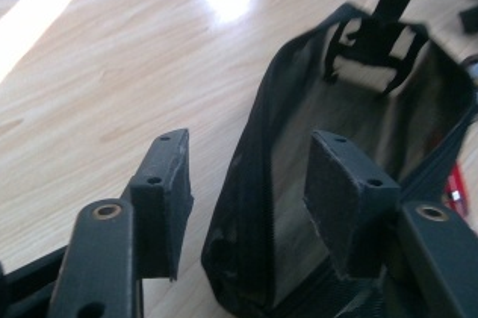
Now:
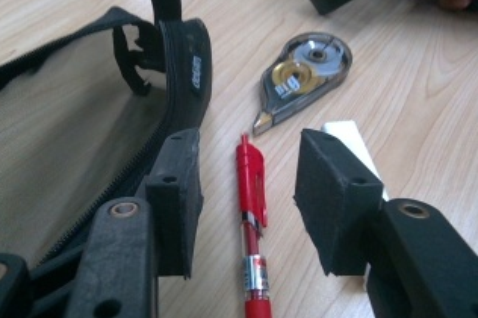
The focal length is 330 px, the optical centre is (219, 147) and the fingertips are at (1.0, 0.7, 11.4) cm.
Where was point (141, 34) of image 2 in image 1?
[359, 28]
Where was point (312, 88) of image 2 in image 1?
out of view
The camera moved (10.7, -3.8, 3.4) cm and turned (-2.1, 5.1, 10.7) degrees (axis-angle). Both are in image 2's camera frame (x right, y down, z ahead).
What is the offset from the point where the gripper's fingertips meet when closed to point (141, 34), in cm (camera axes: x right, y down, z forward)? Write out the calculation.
Match in image 1: (359, 28)
Lens distortion: small
With the camera's turn undone = (359, 28) rotated by (2.1, -5.1, -10.7) degrees = (303, -3)
Parallax in x = 303 - 141 = 162 px
Pixels from centre = 303 - 219 = 84 px
Depth = (focal length · move right - pixels from centre · move ahead) / parallax = (330 · 10.7 - 84 · 3.4) / 162 = (3531 - 285.6) / 162 = 3245.4 / 162 = 20.0 cm
Right of the camera = (x - centre x) · depth / focal length = (141 - 219) · 20.0 / 330 = -4.7 cm
Down from the camera = (y - centre y) · depth / focal length = (34 - 147) · 20.0 / 330 = -6.8 cm
Offset = (right, down, depth) - fingertips = (-4.7, -6.8, 20.0) - (1.0, 0.7, 11.4) = (-5.7, -7.5, 8.6) cm
Would closing now pinch that exact spot? no
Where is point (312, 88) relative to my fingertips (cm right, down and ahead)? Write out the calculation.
Match in image 1: out of view, so can't triangulate
Depth by eye ≈ 21.7 cm
Right of the camera = (x - centre x) · depth / focal length = (312 - 219) · 21.7 / 330 = 6.1 cm
Down from the camera = (y - centre y) · depth / focal length = (88 - 147) · 21.7 / 330 = -3.9 cm
Offset = (right, down, depth) - fingertips = (6.1, -3.9, 21.7) - (1.0, 0.7, 11.4) = (5.1, -4.6, 10.3) cm
Would closing now pinch that exact spot? no
